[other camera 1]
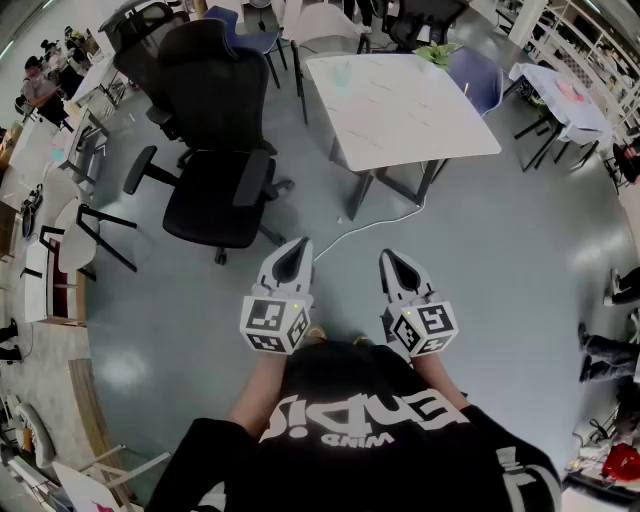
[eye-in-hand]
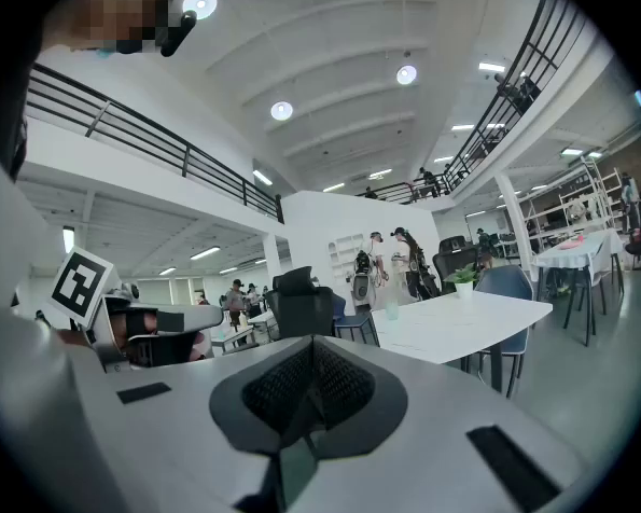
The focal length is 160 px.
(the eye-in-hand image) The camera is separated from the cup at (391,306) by 0.8 m.
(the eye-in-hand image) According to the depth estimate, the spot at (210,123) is 2.5 m from the camera.
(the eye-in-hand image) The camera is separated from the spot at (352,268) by 3.8 m.
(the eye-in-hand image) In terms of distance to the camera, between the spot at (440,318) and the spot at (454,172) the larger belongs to the spot at (454,172).
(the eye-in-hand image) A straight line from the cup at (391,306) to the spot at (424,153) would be 7.0 m long.
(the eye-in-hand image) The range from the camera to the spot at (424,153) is 5.1 m.
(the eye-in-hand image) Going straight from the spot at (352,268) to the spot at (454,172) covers 4.9 m.
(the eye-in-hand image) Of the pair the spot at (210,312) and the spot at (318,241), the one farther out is the spot at (318,241).
